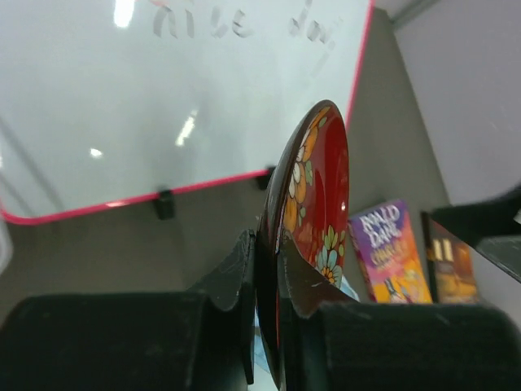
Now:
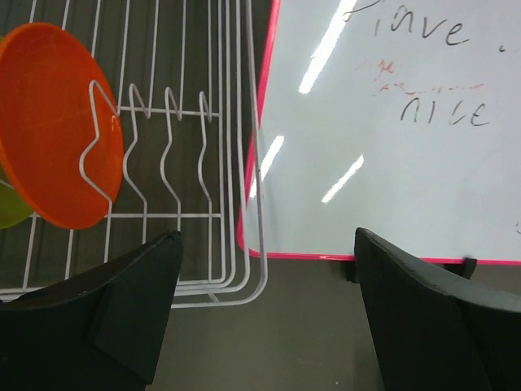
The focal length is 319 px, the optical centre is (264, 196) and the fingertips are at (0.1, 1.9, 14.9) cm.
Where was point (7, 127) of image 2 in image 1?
out of view
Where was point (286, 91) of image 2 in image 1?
out of view
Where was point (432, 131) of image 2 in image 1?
[196, 47]
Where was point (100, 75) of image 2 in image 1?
out of view
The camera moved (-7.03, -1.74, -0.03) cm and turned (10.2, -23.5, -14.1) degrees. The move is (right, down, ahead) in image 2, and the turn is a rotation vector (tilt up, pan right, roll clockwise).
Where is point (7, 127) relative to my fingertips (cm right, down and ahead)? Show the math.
Match in image 1: out of view, so can't triangulate
Depth ≈ 18.9 cm
Right of the camera ≈ -15.5 cm
Down from the camera ≈ -4.1 cm
From the fingertips = (right, down, depth) - fingertips = (-15.5, -4.1, 18.9) - (0.1, 1.9, 14.9) = (-15.6, -6.0, 4.0) cm
Would the fingertips close on that exact spot? no
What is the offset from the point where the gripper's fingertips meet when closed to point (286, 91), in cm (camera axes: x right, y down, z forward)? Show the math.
Match in image 1: out of view, so can't triangulate
Depth ≈ 25.6 cm
Right of the camera = (x - centre x) × depth / focal length = (286 - 264) × 25.6 / 319 = 1.8 cm
Down from the camera = (y - centre y) × depth / focal length = (91 - 196) × 25.6 / 319 = -8.4 cm
From the fingertips = (right, down, depth) - fingertips = (1.8, -8.4, 25.6) - (0.1, 1.9, 14.9) = (1.7, -10.3, 10.7) cm
Would the fingertips close on that exact spot? no
